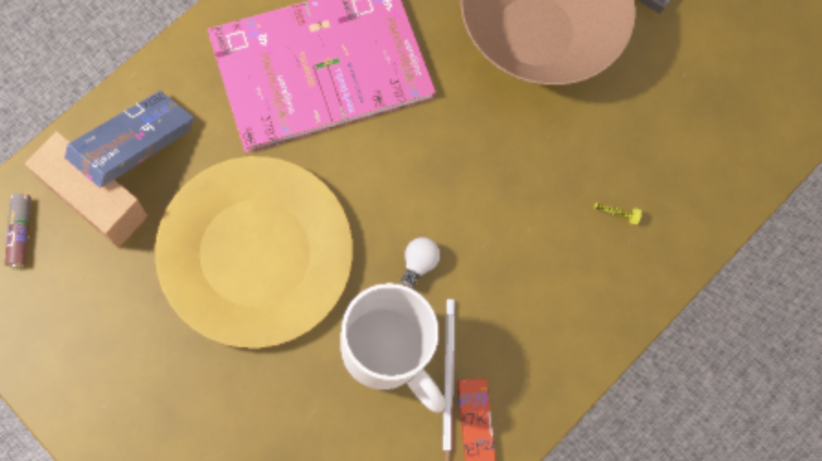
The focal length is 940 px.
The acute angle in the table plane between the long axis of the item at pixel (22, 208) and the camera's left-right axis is 88 deg.
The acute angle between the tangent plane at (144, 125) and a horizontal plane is 32 deg.
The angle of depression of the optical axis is 74 deg.
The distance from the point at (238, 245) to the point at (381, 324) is 147 mm.
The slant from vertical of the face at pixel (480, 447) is 90 deg.
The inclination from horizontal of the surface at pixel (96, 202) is 0 deg.
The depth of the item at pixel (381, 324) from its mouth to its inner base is 93 mm.
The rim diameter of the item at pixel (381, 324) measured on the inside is 70 mm.
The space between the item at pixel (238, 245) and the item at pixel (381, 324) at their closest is 18 mm.
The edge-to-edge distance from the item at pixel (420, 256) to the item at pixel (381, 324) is 20 mm.
